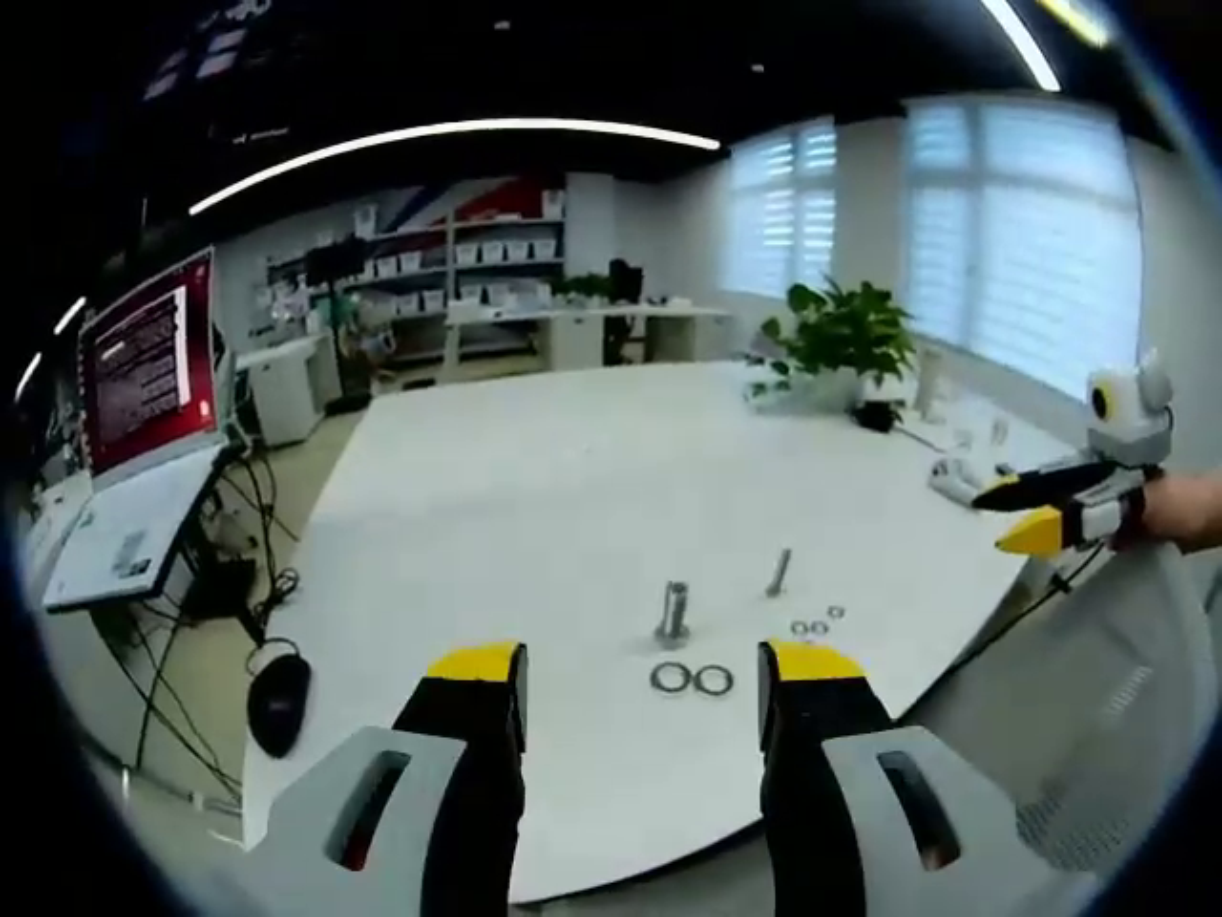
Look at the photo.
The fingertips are 8.0 inches off the table.
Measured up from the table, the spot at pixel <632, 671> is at 0.0 inches.
